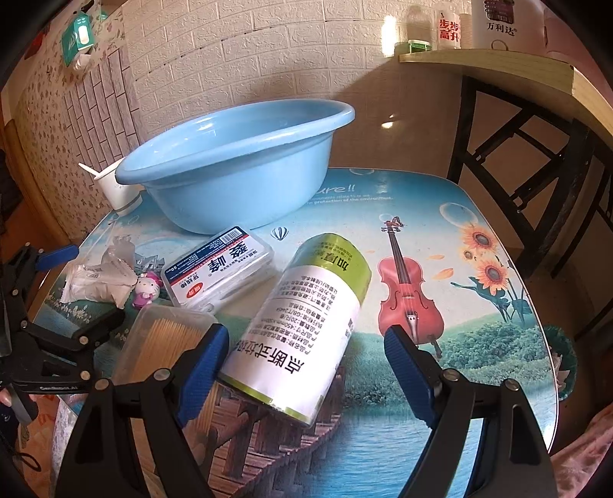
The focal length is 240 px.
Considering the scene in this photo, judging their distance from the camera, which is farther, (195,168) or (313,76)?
(313,76)

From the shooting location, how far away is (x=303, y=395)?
80 mm

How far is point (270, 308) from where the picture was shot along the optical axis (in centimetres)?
10.3

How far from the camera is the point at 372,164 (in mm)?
673

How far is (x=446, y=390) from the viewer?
0.204ft

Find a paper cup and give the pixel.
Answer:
(114, 188)

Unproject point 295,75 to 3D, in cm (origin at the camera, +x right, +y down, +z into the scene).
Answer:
(-3.3, -52.2, 49.7)

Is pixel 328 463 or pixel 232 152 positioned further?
pixel 232 152

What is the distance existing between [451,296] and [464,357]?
0.048 metres

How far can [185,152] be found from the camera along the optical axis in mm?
267

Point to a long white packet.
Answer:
[99, 283]

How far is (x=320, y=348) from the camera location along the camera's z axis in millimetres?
91

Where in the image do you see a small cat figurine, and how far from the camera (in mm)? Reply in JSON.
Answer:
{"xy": [148, 288], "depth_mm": 154}

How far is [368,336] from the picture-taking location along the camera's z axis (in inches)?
5.30

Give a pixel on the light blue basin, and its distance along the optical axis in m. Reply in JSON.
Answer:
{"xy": [234, 168], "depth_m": 0.141}

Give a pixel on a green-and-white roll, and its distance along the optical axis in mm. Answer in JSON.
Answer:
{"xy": [303, 325], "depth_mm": 93}

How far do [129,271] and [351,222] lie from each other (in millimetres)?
203

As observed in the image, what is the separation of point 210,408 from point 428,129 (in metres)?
0.770

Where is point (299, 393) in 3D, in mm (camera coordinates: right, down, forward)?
(-3, 50, 80)

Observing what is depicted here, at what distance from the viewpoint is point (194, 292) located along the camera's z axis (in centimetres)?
13.7

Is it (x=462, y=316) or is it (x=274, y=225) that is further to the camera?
(x=274, y=225)

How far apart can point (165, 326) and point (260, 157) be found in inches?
5.11

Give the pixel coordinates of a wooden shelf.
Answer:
(486, 65)
